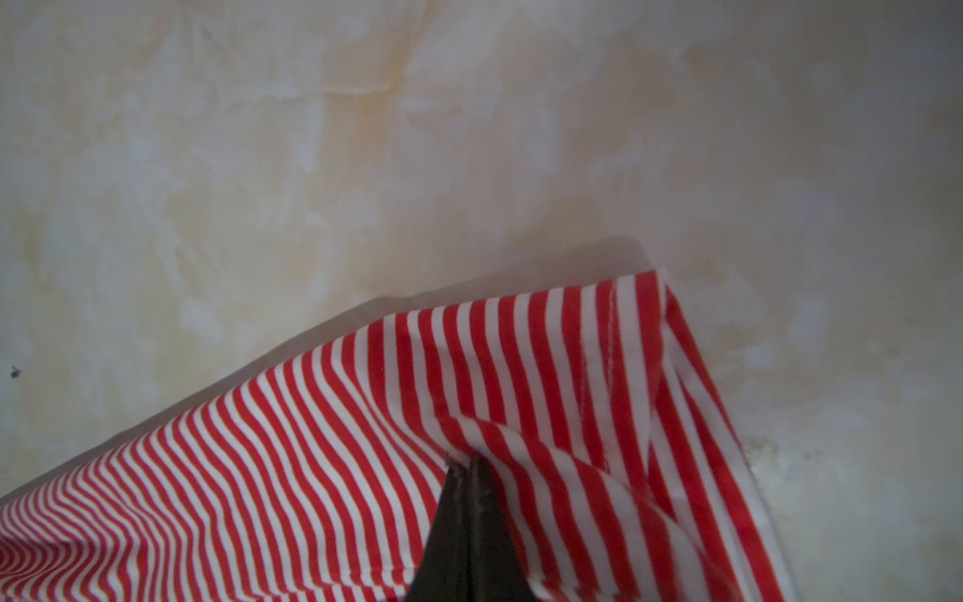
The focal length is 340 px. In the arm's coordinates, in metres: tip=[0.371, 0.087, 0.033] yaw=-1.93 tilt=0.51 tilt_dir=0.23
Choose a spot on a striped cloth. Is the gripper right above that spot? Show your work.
Striped cloth: at (276, 498)
Where the gripper would land: (483, 444)
Gap right in the picture ≈ -0.082 m
Gap up in the picture ≈ -0.029 m
Picture right, in the arm's axes = (cos(yaw), sin(yaw)) = (cos(-1.93), sin(-1.93)) = (-0.352, -0.936)
Picture up, in the arm's axes = (-sin(yaw), cos(yaw)) = (0.936, -0.352)
Move = gap right × picture right + gap up × picture up = -0.082 × (-0.352, -0.936) + (-0.029) × (0.936, -0.352) = (0.002, 0.087) m
New position = tip + move = (0.371, 0.087) + (0.002, 0.087) = (0.373, 0.174) m
Length of the move = √(0.002² + 0.087²) = 0.087 m
Lined up (within 0.02 m)? 0.087 ≥ 0.02, so no
